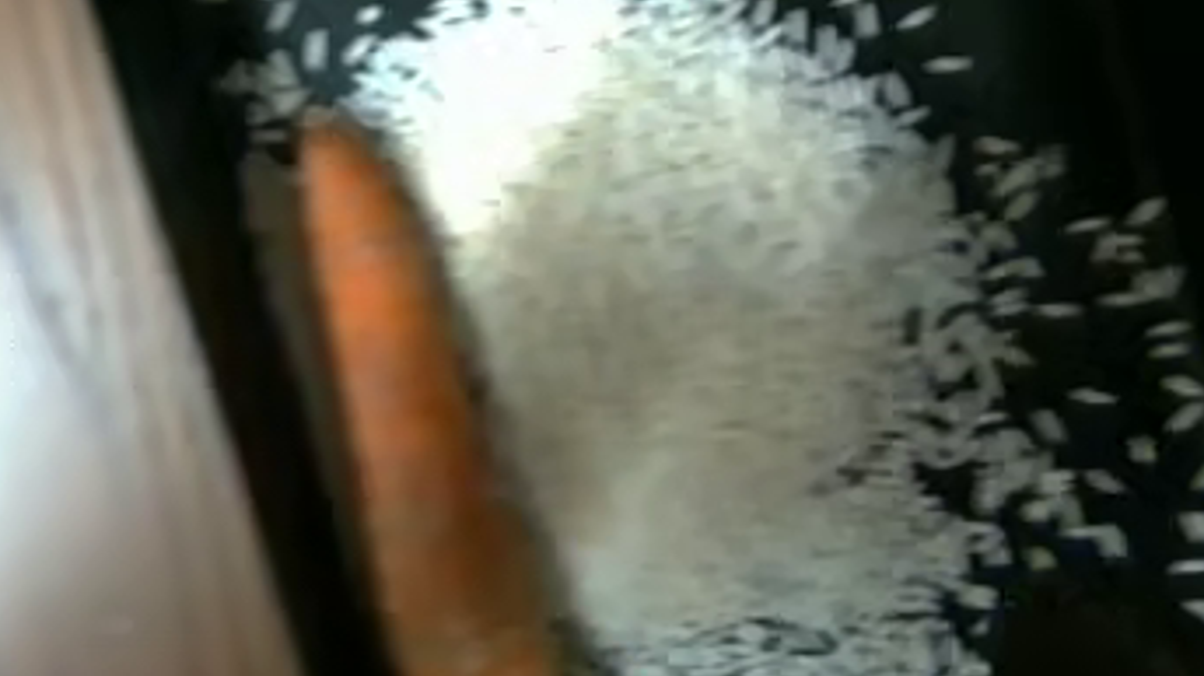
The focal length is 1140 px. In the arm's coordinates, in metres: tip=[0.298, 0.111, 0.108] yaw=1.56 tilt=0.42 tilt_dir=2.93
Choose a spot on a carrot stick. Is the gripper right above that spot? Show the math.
Carrot stick: at (439, 551)
Spot straight below the gripper: (396, 415)
Error right in the picture ≈ 0.007 m
Error up in the picture ≈ -0.023 m
Picture right, in the arm's axes = (cos(yaw), sin(yaw)) = (cos(1.56), sin(1.56)) = (0.011, 1.000)
Picture up, in the arm's axes = (-sin(yaw), cos(yaw)) = (-1.000, 0.011)
Move = error right × picture right + error up × picture up = 0.007 × (0.011, 1.000) + (-0.023) × (-1.000, 0.011) = (0.023, 0.007) m
New position = tip + move = (0.298, 0.111) + (0.023, 0.007) = (0.321, 0.118) m
Length of the move = √(0.023² + 0.007²) = 0.024 m
Lined up (within 0.02 m)? 0.024 ≥ 0.02, so no
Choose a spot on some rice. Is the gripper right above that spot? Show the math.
Rice: at (726, 376)
Spot straight below the gripper: (396, 415)
Error right in the picture ≈ 0.062 m
Error up in the picture ≈ 0.004 m
Picture right, in the arm's axes = (cos(yaw), sin(yaw)) = (cos(1.56), sin(1.56)) = (0.011, 1.000)
Picture up, in the arm's axes = (-sin(yaw), cos(yaw)) = (-1.000, 0.011)
Move = error right × picture right + error up × picture up = 0.062 × (0.011, 1.000) + 0.004 × (-1.000, 0.011) = (-0.003, 0.062) m
New position = tip + move = (0.298, 0.111) + (-0.003, 0.062) = (0.295, 0.173) m
Length of the move = √((-0.003)² + 0.062²) = 0.062 m
Lined up (within 0.02 m)? 0.062 ≥ 0.02, so no
